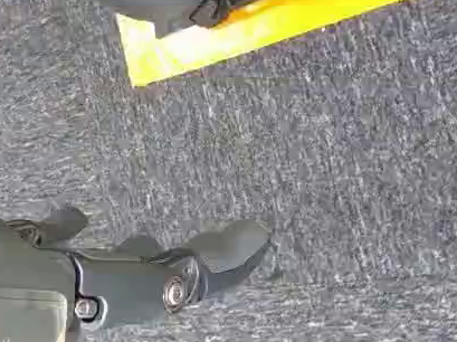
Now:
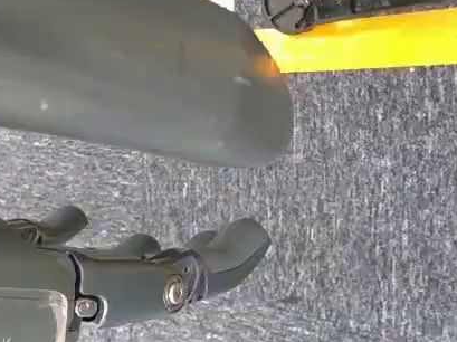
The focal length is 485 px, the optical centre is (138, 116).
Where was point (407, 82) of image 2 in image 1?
[322, 41]
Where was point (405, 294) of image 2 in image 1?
[375, 233]
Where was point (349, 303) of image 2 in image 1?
[329, 259]
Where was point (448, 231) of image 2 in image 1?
[395, 163]
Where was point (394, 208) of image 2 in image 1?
[344, 156]
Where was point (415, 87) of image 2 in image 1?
[330, 44]
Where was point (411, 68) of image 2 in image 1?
[322, 28]
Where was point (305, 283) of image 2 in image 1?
[285, 254]
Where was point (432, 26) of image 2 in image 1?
out of view
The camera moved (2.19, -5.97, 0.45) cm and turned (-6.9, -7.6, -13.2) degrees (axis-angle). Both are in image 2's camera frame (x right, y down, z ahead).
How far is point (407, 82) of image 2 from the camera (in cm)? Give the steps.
In image 1: (322, 41)
Lens distortion: small
Without the rotation = (322, 41) rotated by (6.9, 7.6, 13.2) degrees = (425, 30)
Disparity in y = 30 - 82 = -52 px
Pixels from centre = 30 - 116 = -86 px
Depth = (focal length * move down - pixels from centre * move ahead) / disparity = (485 * (-5.97) - (-86) * 0.45) / (-52) = (-2895.45 - (-38.7)) / (-52) = -2856.75 / (-52) = 54.9 cm
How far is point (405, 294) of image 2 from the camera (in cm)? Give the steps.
In image 1: (375, 233)
Lens distortion: small
Without the rotation = (375, 233) rotated by (6.9, 7.6, 13.2) degrees = (423, 240)
Disparity in y = 240 - 294 = -54 px
Pixels from centre = 240 - 116 = 124 px
Depth = (focal length * move down - pixels from centre * move ahead) / disparity = (485 * (-5.97) - 124 * 0.45) / (-54) = (-2895.45 - 55.8) / (-54) = -2951.25 / (-54) = 54.7 cm
